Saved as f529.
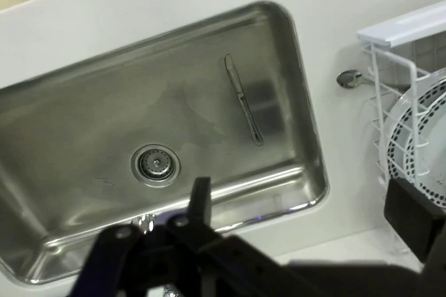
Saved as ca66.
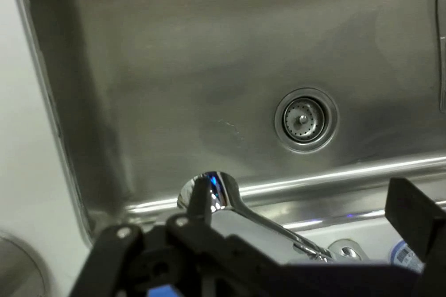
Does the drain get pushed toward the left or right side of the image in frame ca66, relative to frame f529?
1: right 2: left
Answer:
1
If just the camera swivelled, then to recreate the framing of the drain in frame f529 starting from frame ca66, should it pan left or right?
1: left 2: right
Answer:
2
